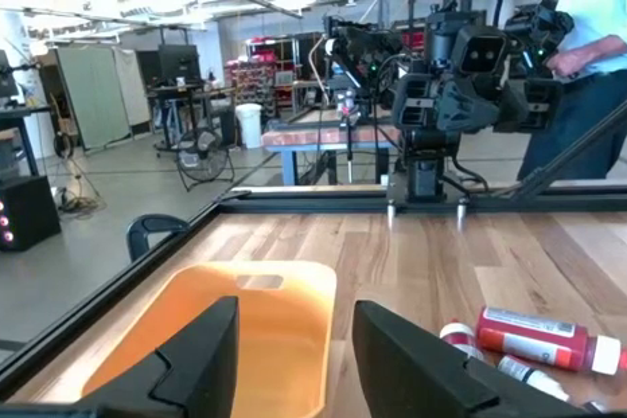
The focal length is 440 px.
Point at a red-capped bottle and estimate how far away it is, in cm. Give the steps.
Location: (550, 342)
Opposite edges: (565, 369), (575, 324)
Span in the image = √((575 − 565)² + (369 − 324)²) = 46 px
Actual span ≈ 3.6 cm
Distance from the camera = focal length × actual span / span in the image = 440 × 3.6 / 46 = 34.4 cm
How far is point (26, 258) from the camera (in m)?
3.171
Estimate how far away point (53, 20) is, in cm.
447.9
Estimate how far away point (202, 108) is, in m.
4.739
